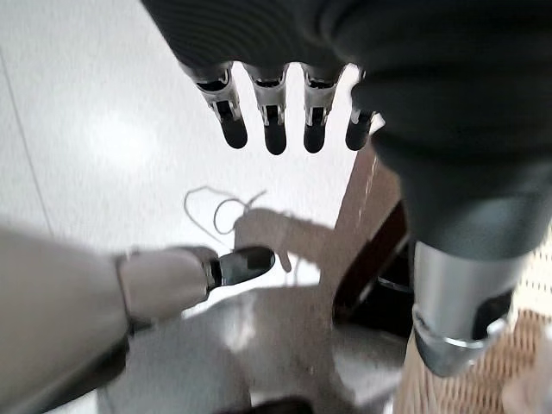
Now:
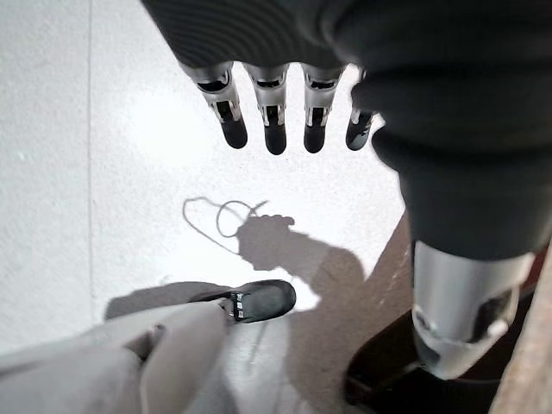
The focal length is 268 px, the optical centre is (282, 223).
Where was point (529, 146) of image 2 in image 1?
on the gripper
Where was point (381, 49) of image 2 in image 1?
on the gripper
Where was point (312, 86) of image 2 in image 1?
on the gripper
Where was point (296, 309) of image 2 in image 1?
[273, 259]
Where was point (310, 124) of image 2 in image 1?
on the gripper
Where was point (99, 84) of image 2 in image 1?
[22, 89]
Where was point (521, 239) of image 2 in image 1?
on the gripper
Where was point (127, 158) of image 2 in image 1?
[69, 155]
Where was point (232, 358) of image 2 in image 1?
[224, 318]
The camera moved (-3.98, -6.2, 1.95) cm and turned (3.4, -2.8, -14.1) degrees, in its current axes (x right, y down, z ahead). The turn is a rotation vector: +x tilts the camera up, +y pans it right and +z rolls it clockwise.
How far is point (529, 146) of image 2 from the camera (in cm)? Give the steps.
Match in image 1: it moves with the camera, so can't triangulate
Depth ≈ 4.9 cm
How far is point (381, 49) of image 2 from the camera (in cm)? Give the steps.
Match in image 1: it moves with the camera, so can't triangulate
Depth ≈ 5.2 cm
